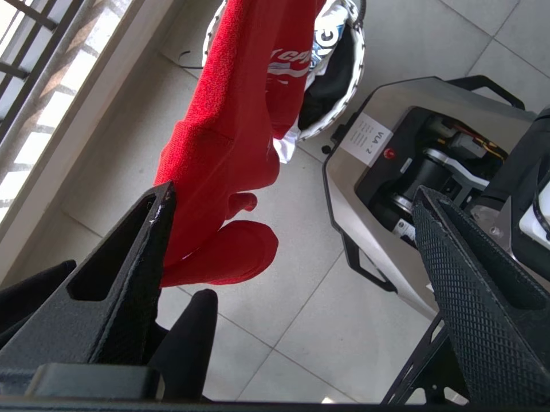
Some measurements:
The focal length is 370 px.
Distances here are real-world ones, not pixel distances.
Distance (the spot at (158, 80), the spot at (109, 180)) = 0.37 meters
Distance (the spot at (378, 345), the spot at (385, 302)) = 0.16 meters
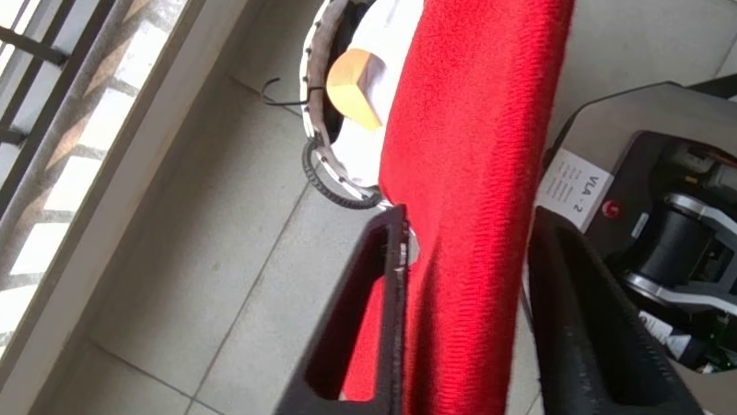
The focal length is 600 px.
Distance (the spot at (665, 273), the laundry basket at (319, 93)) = 0.61 meters
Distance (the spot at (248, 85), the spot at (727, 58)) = 0.99 meters
